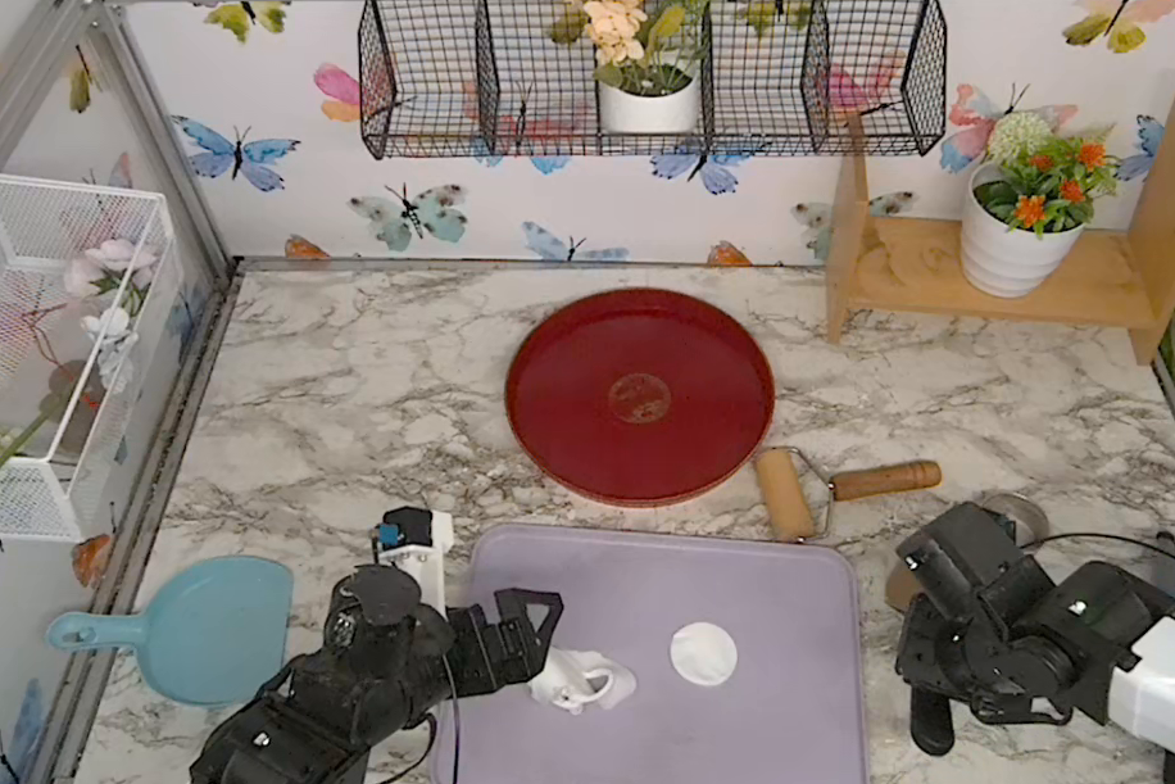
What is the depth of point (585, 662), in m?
0.893
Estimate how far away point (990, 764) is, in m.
0.852
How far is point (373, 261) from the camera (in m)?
1.266
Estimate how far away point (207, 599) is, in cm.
94.7
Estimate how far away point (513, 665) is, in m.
0.716
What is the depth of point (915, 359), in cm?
114.0
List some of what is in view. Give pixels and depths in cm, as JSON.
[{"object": "pink artificial flower stem", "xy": [119, 266], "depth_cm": 77.2}, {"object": "wooden shelf", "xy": [913, 270], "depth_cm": 113.0}, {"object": "teal plastic scoop", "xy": [205, 631], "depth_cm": 92.1}, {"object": "red round tray", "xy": [635, 395], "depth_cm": 110.5}, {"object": "white ribbed flower pot", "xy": [999, 261], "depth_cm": 105.9}]
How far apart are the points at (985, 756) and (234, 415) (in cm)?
84.6
